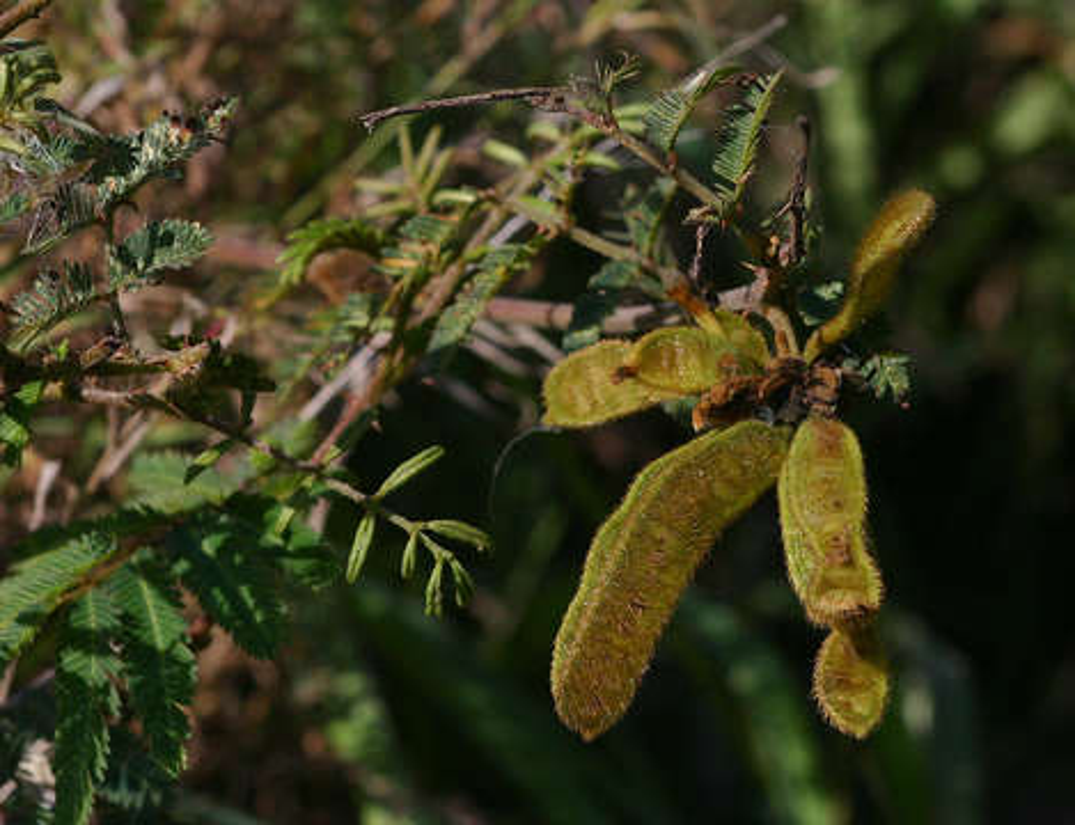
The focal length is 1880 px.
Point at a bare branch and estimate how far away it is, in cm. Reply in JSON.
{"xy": [468, 99], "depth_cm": 17.9}
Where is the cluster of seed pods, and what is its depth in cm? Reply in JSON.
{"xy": [723, 493], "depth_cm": 17.2}
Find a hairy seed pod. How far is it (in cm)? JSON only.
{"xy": [652, 567], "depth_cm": 17.0}
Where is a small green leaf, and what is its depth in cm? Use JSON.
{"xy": [361, 546], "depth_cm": 18.8}
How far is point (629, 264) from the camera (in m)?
0.21
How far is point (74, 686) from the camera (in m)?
0.19
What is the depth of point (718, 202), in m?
0.18
